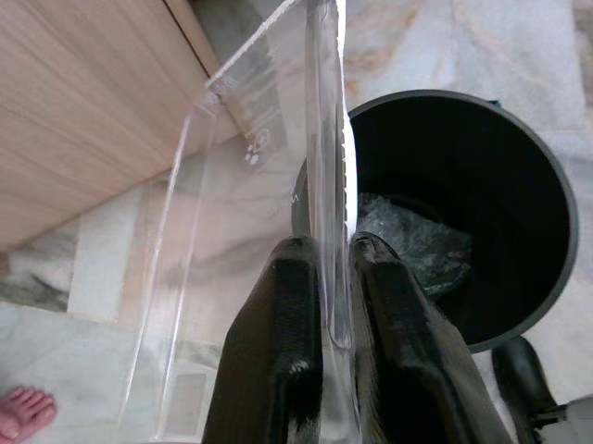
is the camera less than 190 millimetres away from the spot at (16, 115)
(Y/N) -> N
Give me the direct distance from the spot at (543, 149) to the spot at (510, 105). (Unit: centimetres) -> 37.1 centimetres or so.
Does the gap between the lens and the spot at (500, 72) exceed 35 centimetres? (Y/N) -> Y
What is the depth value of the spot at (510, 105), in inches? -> It's 27.2 inches away.
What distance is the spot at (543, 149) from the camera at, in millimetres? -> I'd say 379 millimetres.
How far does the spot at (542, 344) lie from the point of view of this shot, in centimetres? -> About 59.0 centimetres.
